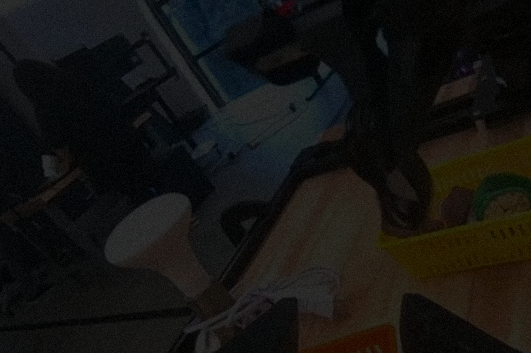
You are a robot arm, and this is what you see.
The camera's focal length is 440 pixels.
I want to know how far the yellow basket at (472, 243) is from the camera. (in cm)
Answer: 35.7 centimeters
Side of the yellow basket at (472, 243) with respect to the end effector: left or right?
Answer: Right
